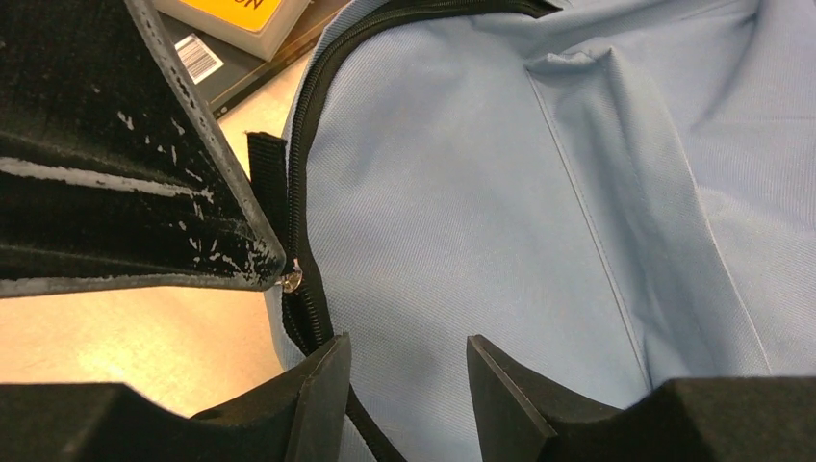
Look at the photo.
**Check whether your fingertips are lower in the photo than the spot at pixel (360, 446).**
No.

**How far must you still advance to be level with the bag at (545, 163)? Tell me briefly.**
Something like 11.5 cm.

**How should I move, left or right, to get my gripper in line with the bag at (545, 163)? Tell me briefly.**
It's right for the bag at (545, 163).

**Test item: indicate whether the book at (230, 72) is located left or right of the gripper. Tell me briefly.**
Left, I think.

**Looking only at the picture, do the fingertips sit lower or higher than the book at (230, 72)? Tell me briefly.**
The fingertips are lower in the picture.

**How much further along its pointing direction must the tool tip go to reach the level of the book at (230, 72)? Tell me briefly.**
18.8 cm along the approach axis.

